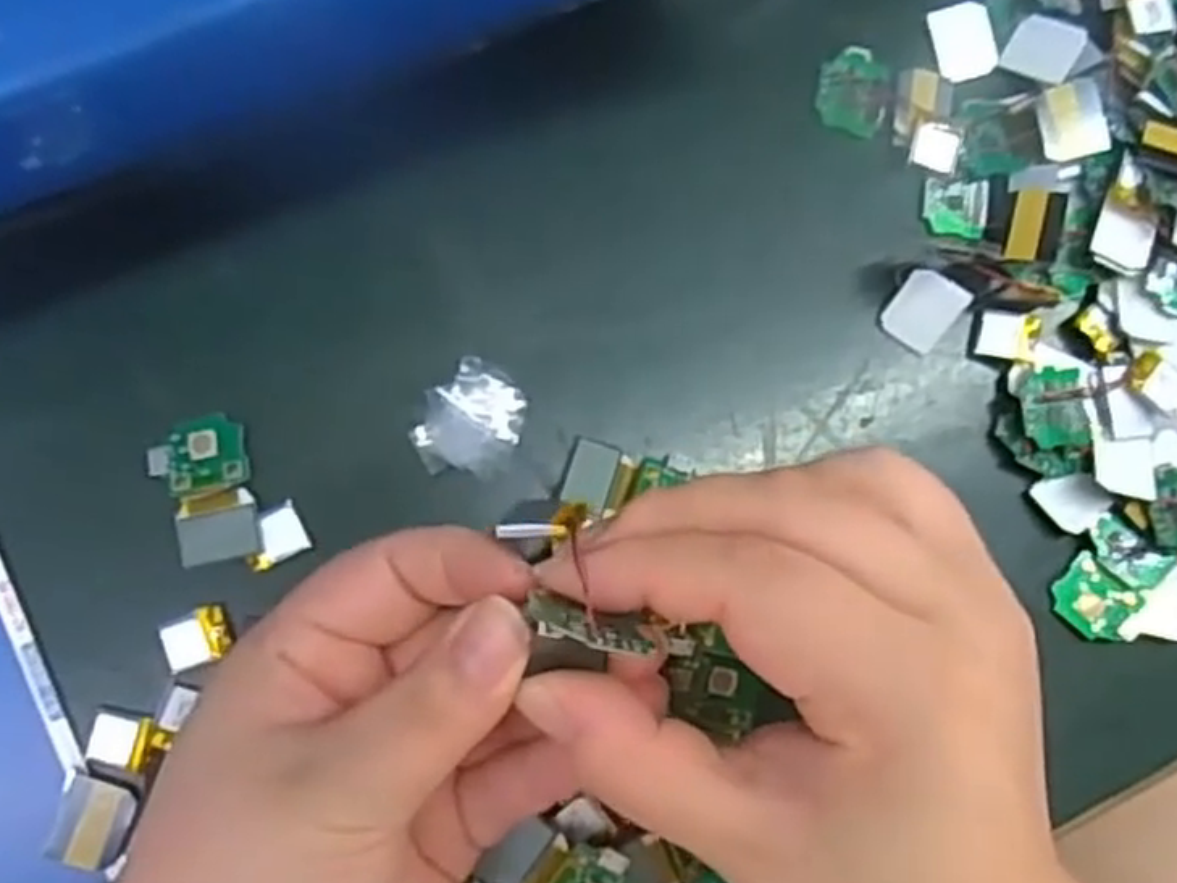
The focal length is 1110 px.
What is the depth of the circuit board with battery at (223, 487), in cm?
29.7
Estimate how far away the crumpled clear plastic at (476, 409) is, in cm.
30.7
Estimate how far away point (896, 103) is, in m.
0.326
